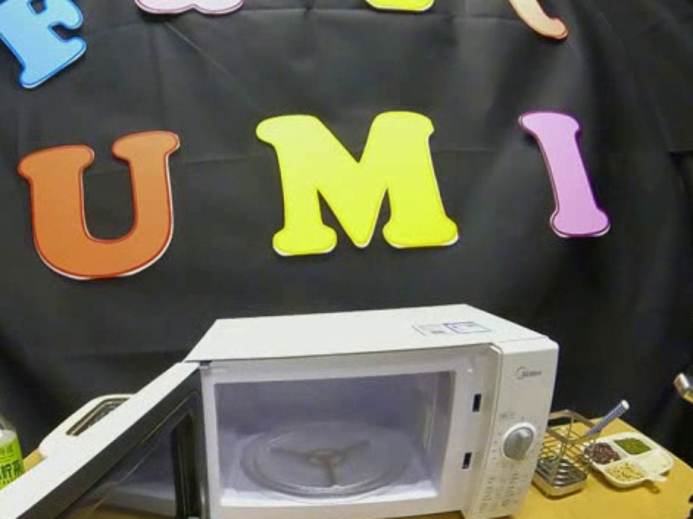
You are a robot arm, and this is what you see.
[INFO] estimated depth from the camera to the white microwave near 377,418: 0.622 metres
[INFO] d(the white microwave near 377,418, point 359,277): 0.282 metres
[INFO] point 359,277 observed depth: 0.812 metres
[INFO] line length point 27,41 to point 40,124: 0.230 metres
